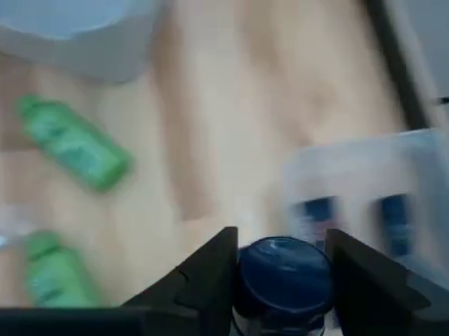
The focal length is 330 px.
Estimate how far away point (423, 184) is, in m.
0.276
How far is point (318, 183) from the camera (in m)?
0.293
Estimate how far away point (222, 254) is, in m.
0.083
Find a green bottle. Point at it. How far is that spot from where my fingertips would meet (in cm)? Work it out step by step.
Where the fingertips would meet: pixel (284, 241), depth ≈ 10.9 cm
Green bottle: pixel (62, 133), depth ≈ 25.3 cm
Ahead = object depth − fingertip depth = 25.3 − 10.9 = 14.4 cm
Right of the fingertips ≈ -15.6 cm
Down from the fingertips ≈ -5.9 cm
Distance = √(ahead² + right² + down²) = √(14.4² + (-15.6)² + (-5.9)²) = 22.0 cm
